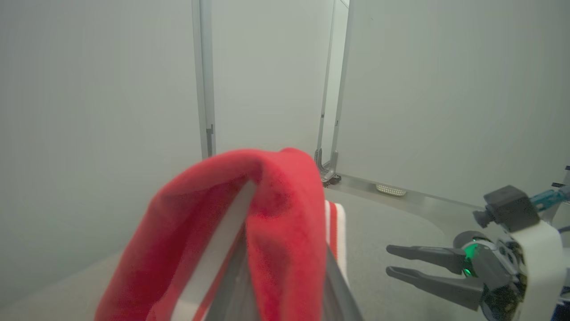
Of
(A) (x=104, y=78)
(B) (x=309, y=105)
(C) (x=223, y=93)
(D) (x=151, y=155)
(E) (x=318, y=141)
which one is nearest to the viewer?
(A) (x=104, y=78)

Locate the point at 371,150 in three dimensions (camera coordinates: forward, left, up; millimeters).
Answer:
(1158, -464, 105)

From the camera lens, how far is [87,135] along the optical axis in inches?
19.02

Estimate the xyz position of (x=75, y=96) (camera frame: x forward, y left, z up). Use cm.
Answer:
(44.8, 44.6, 15.8)

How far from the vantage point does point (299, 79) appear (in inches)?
45.60

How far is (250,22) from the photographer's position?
2.589ft

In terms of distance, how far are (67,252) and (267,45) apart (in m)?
0.927

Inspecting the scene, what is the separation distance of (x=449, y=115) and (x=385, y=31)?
47.7 cm

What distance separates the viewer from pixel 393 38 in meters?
0.981

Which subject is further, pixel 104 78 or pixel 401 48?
pixel 401 48

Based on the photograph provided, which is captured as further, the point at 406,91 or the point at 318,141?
the point at 318,141

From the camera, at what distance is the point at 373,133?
44.68 inches

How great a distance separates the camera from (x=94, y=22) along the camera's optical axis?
0.441m

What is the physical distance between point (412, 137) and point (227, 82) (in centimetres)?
86.5

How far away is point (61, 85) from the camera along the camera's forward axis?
1.389 ft

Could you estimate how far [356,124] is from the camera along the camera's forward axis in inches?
46.52

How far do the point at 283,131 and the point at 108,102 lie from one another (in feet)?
2.514
